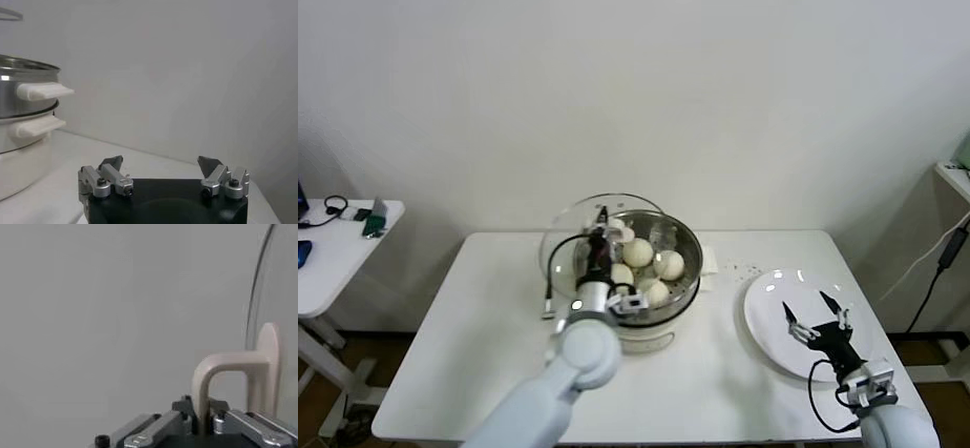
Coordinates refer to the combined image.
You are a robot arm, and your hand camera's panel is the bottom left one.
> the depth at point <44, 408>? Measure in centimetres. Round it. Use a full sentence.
From the viewpoint of this photo, point <44, 408> is 55 cm away.
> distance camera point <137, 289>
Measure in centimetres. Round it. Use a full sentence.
Seen from the camera, point <137, 289> lies at a depth of 51 cm.
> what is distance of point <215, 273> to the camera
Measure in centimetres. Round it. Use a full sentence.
Point <215, 273> lies at roughly 48 cm from the camera.
